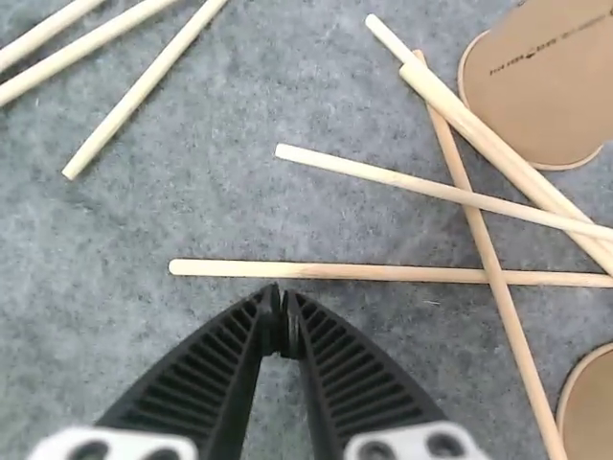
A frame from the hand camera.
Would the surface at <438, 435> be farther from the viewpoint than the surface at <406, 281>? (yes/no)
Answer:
no
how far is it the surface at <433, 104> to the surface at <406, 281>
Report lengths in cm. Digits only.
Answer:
7.6
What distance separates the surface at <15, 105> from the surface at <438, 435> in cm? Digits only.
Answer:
17.8
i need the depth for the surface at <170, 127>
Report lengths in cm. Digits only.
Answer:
16.9
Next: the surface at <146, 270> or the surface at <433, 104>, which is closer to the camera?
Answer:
surface at <146, 270>
